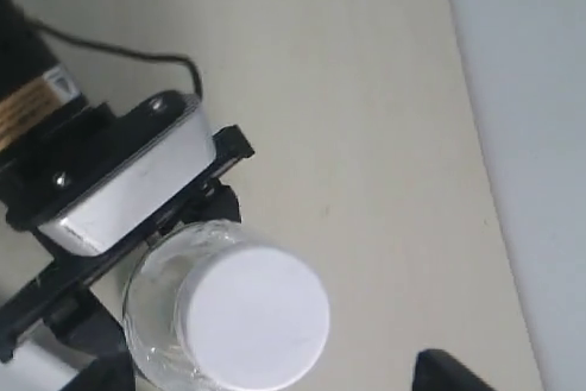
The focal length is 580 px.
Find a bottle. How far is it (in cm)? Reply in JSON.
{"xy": [227, 314], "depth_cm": 15.3}
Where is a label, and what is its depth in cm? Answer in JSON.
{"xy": [45, 94], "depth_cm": 26.3}
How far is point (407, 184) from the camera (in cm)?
45.8
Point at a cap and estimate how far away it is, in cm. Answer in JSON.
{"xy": [251, 307], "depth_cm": 15.4}
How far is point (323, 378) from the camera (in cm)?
40.1
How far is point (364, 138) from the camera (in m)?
0.453
